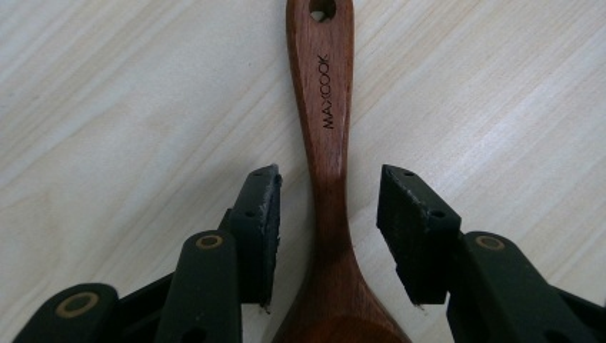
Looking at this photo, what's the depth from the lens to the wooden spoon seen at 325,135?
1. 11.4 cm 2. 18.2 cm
1
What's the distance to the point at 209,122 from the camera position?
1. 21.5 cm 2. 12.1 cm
2
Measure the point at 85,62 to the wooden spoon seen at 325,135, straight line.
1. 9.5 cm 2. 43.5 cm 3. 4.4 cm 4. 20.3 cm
1
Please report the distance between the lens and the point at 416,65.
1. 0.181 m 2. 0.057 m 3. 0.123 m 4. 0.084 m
3
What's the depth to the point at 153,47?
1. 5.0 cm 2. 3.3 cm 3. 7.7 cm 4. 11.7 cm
4
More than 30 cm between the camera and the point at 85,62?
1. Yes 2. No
2
